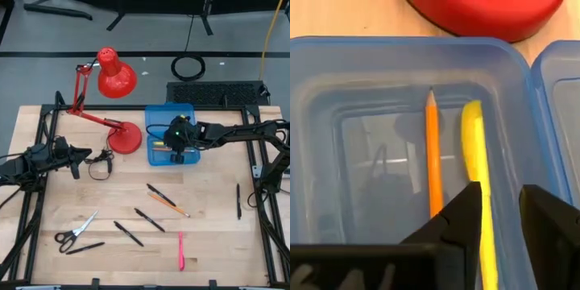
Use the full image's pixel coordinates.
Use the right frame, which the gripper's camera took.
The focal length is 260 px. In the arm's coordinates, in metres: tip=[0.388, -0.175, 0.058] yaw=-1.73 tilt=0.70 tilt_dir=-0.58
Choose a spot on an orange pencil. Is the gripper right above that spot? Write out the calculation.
Orange pencil: at (433, 153)
Going straight down, the gripper lands at: (460, 199)
Error right in the picture ≈ -0.020 m
Error up in the picture ≈ 0.027 m
Picture right, in the arm's axes = (cos(yaw), sin(yaw)) = (cos(-1.73), sin(-1.73)) = (-0.159, -0.987)
Picture up, in the arm's axes = (-sin(yaw), cos(yaw)) = (0.987, -0.159)
Move = error right × picture right + error up × picture up = -0.020 × (-0.159, -0.987) + 0.027 × (0.987, -0.159) = (0.030, 0.015) m
Goal = tip + move = (0.388, -0.175) + (0.030, 0.015) = (0.418, -0.160) m
Length of the move = √(0.030² + 0.015²) = 0.034 m
Lined up (within 0.02 m)? 0.034 ≥ 0.02, so no
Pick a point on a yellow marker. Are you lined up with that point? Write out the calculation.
Yellow marker: at (477, 161)
Going straight down, the gripper lands at: (460, 199)
Error right in the picture ≈ 0.008 m
Error up in the picture ≈ 0.022 m
Picture right, in the arm's axes = (cos(yaw), sin(yaw)) = (cos(-1.73), sin(-1.73)) = (-0.159, -0.987)
Picture up, in the arm's axes = (-sin(yaw), cos(yaw)) = (0.987, -0.159)
Move = error right × picture right + error up × picture up = 0.008 × (-0.159, -0.987) + 0.022 × (0.987, -0.159) = (0.020, -0.011) m
Goal = tip + move = (0.388, -0.175) + (0.020, -0.011) = (0.408, -0.186) m
Length of the move = √(0.020² + (-0.011)²) = 0.023 m
Lined up (within 0.02 m)? 0.023 ≥ 0.02, so no
